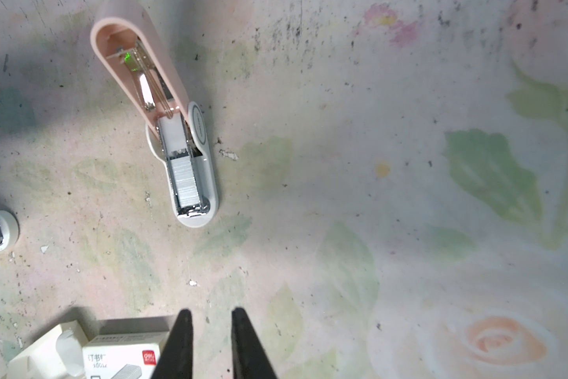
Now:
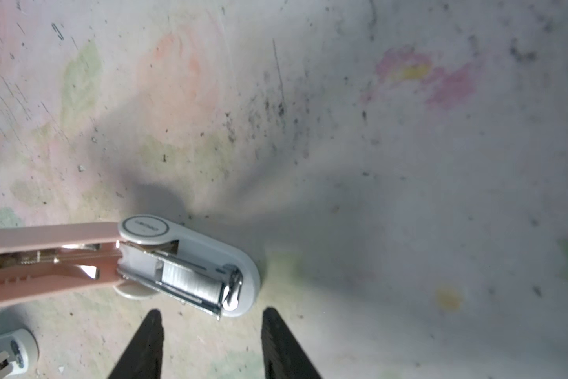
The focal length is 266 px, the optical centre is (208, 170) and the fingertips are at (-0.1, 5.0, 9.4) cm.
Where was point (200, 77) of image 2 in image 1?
out of view
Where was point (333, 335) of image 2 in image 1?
[306, 198]
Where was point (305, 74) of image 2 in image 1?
[319, 10]
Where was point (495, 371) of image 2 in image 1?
[401, 215]
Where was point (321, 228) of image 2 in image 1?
[311, 120]
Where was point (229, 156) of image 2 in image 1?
[252, 61]
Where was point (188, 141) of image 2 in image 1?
[220, 45]
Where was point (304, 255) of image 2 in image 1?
[296, 139]
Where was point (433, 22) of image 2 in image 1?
out of view
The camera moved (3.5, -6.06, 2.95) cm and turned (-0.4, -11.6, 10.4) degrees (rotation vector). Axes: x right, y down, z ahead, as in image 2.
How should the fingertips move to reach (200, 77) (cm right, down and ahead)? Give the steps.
In image 1: out of view, so can't triangulate
Estimated depth ~ 11.8 cm
Right of the camera ~ -0.4 cm
Down from the camera ~ -3.9 cm
Offset = (right, down, depth) - fingertips = (-0.4, -3.9, 11.8) - (-0.1, 5.0, 9.4) = (-0.3, -8.9, 2.4) cm
Would closing now pinch that exact spot? no
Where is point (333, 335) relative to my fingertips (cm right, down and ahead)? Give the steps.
In image 1: (306, 198)
Lens distortion: small
Without the rotation = (306, 198) rotated by (0.4, 11.6, -10.4) degrees = (377, 174)
Disparity in y = 174 - 335 = -161 px
Pixels from centre = 174 - 170 = 4 px
Depth = (focal length * move down - pixels from centre * move ahead) / disparity = (266 * (-6.06) - 4 * 2.95) / (-161) = (-1611.96 - 11.8) / (-161) = -1623.76 / (-161) = 10.1 cm
Right of the camera ~ 4.7 cm
Down from the camera ~ 5.9 cm
Offset = (right, down, depth) - fingertips = (4.7, 5.9, 10.1) - (-0.1, 5.0, 9.4) = (4.8, 0.9, 0.7) cm
Would closing now pinch that exact spot? maybe
